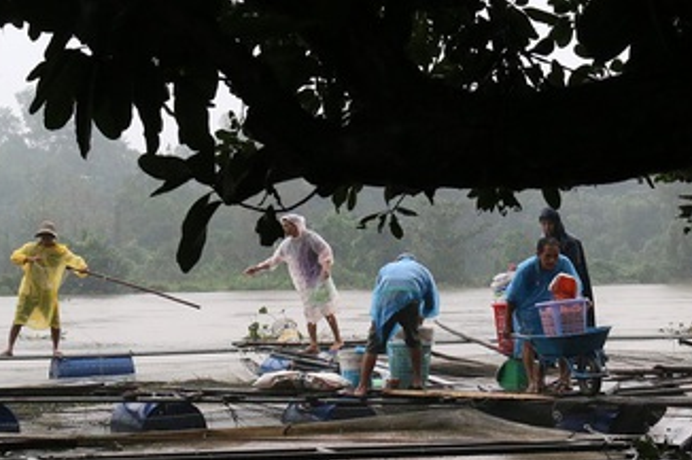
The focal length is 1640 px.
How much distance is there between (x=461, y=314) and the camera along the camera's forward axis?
2978 cm

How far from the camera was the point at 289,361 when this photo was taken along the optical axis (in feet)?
43.6

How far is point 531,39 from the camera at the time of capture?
406 cm

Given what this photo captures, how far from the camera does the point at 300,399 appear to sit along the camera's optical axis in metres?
10.00

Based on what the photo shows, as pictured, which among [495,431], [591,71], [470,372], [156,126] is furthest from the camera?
[470,372]

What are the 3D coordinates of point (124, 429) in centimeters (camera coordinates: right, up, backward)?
(-137, -124, -1012)

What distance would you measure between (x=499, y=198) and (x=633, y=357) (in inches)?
419

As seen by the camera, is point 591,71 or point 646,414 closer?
point 591,71

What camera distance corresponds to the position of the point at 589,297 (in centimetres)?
1211

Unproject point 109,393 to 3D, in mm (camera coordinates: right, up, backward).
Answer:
(-1506, -1040, -10393)

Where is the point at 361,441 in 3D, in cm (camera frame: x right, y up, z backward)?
(9, -116, -895)

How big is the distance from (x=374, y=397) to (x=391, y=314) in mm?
1182

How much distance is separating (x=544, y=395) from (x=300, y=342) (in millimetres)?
4438

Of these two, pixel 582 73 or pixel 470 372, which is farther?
pixel 470 372

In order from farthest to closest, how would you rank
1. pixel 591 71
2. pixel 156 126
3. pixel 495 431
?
1. pixel 495 431
2. pixel 591 71
3. pixel 156 126

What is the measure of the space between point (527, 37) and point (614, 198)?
216 ft

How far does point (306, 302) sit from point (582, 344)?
153 inches

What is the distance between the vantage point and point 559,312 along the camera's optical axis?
36.0 ft

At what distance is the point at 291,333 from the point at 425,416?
5.85 m

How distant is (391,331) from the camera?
11477 millimetres

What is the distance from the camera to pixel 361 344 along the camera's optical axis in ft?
42.3

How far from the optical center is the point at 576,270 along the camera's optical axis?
485 inches
